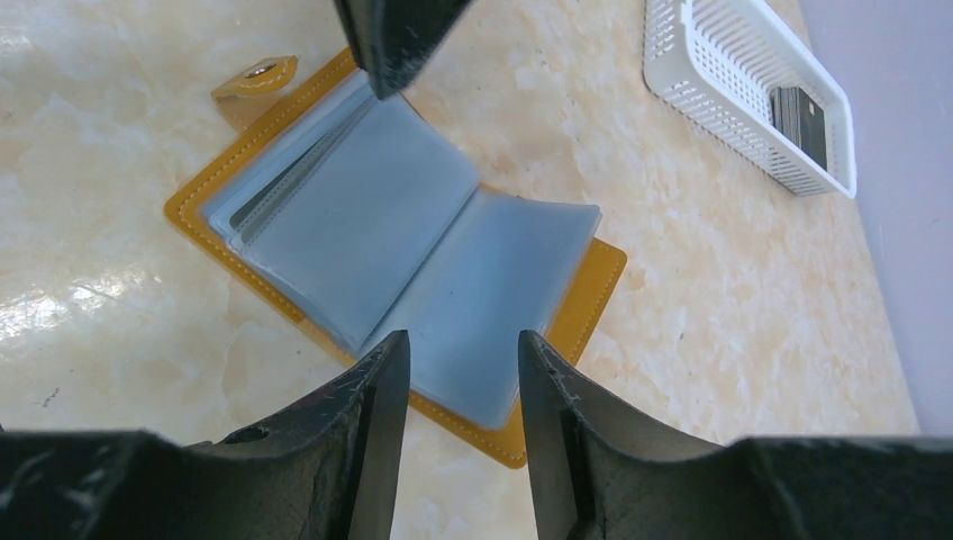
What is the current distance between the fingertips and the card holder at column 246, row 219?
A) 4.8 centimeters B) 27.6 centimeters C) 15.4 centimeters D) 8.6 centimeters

D

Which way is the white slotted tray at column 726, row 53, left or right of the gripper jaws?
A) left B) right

B

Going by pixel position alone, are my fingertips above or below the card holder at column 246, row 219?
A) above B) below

B

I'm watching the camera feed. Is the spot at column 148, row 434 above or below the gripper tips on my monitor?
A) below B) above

A

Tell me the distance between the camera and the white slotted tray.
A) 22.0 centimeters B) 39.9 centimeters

B

